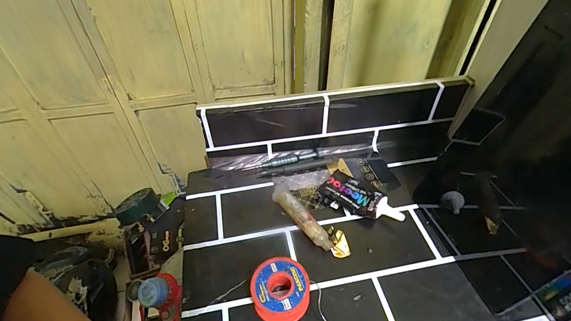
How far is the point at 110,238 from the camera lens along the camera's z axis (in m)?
1.13

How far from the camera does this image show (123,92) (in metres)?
0.90

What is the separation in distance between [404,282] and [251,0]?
807mm

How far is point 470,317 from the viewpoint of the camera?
0.28 metres

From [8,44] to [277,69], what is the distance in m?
0.69

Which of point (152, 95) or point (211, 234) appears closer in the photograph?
point (211, 234)

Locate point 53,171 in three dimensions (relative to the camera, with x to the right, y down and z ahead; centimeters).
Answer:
(-80.8, 3.9, 106.7)

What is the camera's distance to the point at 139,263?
1.08 m

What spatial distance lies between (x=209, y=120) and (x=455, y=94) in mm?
322

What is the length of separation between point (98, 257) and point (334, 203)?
1.00 metres

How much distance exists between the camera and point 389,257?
0.33 meters

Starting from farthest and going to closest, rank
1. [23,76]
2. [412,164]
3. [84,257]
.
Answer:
[84,257]
[23,76]
[412,164]

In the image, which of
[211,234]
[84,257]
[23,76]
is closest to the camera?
[211,234]

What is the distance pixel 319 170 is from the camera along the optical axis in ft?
1.36

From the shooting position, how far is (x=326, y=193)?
0.37 meters

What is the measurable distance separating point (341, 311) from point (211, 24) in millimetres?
820

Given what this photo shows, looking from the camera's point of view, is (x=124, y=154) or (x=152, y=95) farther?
(x=124, y=154)

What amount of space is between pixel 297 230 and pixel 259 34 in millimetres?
722

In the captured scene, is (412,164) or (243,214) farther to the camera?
(412,164)

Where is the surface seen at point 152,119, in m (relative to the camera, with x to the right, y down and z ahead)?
(-0.430, -0.133, 0.988)

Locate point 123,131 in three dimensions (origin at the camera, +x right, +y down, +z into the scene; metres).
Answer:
(-0.529, -0.094, 1.001)

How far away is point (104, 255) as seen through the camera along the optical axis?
106.3 centimetres

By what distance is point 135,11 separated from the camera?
2.572ft
